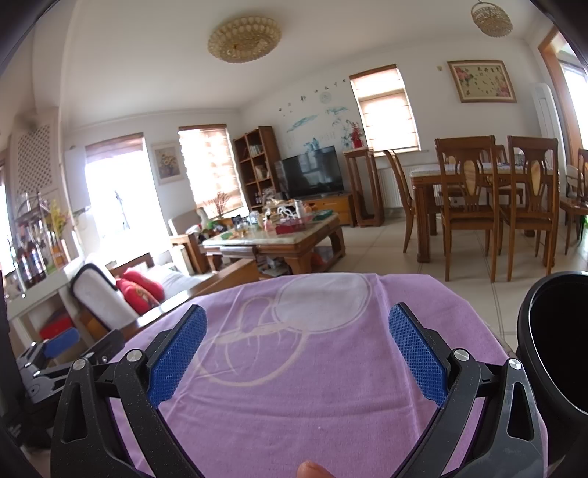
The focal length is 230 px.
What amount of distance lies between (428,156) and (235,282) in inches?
124.37

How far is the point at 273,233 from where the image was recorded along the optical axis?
2104 millimetres

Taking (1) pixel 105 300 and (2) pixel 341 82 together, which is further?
(2) pixel 341 82

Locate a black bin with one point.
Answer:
[559, 346]

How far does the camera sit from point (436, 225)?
7.736 ft

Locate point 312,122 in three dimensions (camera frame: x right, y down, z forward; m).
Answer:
(0.314, -2.156, 3.584)

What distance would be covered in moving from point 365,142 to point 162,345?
360.9 cm

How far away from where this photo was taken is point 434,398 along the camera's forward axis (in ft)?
0.180

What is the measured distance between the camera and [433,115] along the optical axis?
2440 mm

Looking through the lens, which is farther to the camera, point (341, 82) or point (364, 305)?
point (341, 82)

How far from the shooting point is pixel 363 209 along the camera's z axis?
329.8 centimetres

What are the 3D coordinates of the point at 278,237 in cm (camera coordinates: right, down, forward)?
(-13.7, -7.6, 196.5)

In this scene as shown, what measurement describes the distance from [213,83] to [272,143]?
5.396ft

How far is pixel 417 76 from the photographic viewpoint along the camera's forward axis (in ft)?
7.523

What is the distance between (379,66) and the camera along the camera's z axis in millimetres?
2538

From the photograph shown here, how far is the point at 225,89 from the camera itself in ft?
10.597

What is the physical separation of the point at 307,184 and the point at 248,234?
182.5cm
